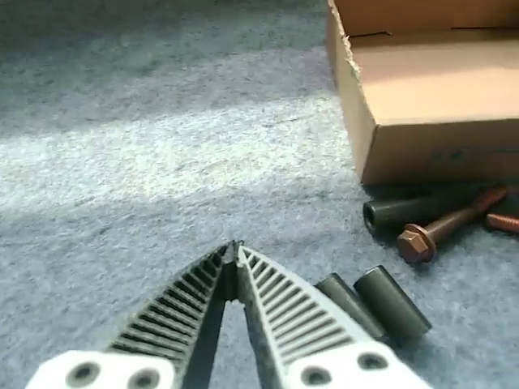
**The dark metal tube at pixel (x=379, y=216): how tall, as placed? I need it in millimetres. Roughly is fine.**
16 millimetres.

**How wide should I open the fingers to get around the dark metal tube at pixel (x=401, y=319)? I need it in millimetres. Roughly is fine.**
17 millimetres.

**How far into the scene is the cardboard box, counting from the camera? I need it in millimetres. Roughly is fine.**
256 millimetres.

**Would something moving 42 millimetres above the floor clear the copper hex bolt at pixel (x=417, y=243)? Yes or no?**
Yes.

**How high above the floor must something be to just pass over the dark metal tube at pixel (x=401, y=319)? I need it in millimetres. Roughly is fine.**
15 millimetres.

